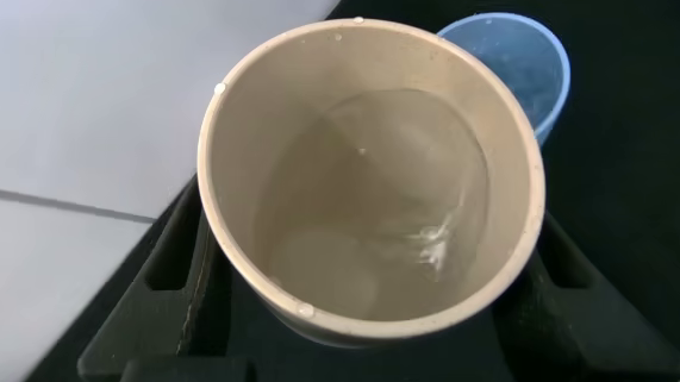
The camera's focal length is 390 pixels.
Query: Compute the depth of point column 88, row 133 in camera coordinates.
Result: Approx. 11.1 inches
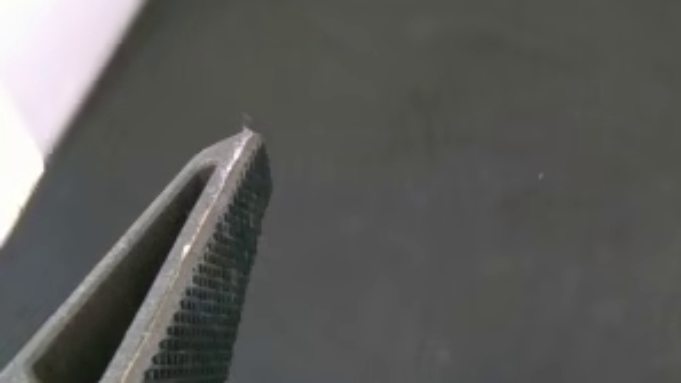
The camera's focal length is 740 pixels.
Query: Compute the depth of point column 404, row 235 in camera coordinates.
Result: Approx. 15.3 inches
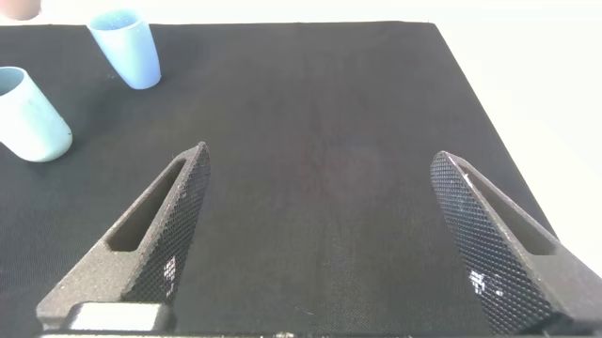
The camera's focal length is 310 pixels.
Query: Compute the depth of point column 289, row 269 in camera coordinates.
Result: Approx. 11.6 inches
